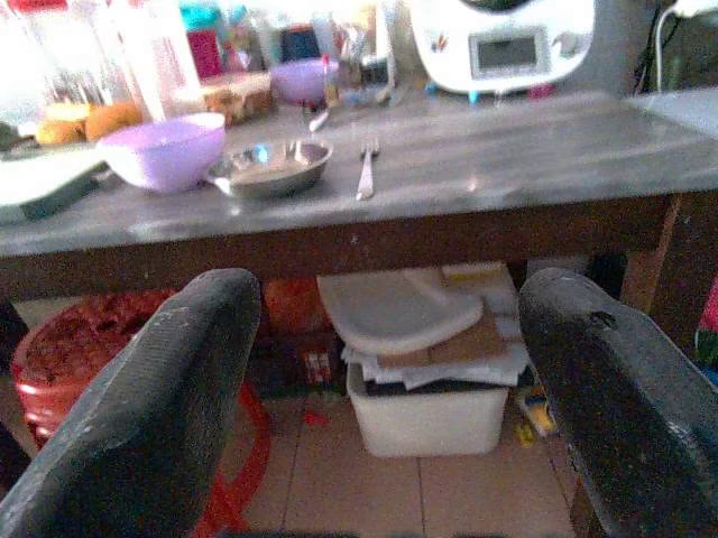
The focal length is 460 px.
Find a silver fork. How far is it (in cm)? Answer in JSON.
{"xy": [370, 150], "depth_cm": 55.4}
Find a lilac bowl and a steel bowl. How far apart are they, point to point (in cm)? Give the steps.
Lilac bowl: at (165, 156), depth ≈ 46.6 cm
Steel bowl: at (275, 163), depth ≈ 52.1 cm
Gap across the image ≈ 10.2 cm
Depth gap = 52.1 - 46.6 = 5.5 cm
Straight-line distance = sqrt(gap across the image^2 + depth gap^2) = sqrt(10.2^2 + 5.5^2) = 11.6 cm
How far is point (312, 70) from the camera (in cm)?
87.8
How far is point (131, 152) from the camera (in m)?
0.462
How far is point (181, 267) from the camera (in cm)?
46.2
